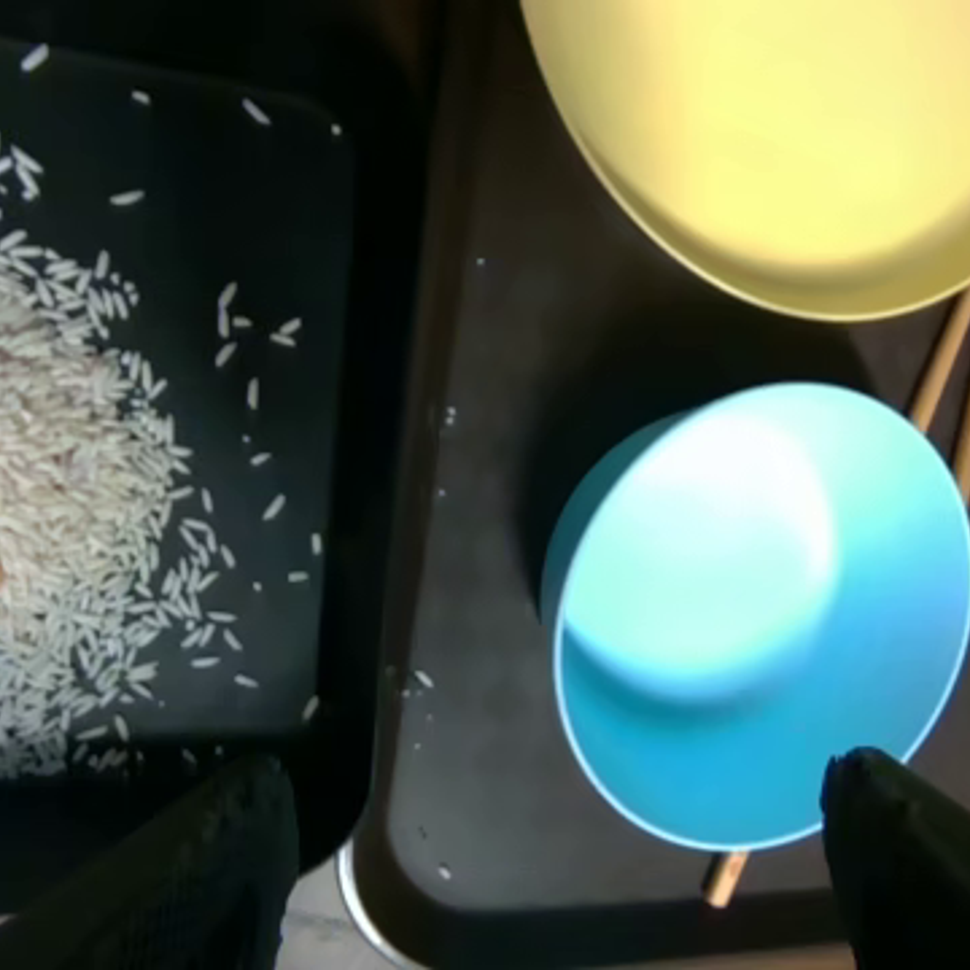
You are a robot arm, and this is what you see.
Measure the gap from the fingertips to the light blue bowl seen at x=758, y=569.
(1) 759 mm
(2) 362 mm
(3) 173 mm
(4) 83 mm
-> (3) 173 mm
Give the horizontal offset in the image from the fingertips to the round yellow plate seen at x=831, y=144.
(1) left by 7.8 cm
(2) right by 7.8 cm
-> (2) right by 7.8 cm
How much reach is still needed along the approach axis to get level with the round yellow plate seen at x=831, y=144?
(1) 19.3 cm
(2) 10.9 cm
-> (1) 19.3 cm
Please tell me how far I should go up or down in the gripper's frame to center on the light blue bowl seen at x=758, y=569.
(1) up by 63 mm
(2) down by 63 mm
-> (2) down by 63 mm
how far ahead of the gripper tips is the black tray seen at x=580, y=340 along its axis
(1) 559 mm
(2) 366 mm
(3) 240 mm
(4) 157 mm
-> (4) 157 mm
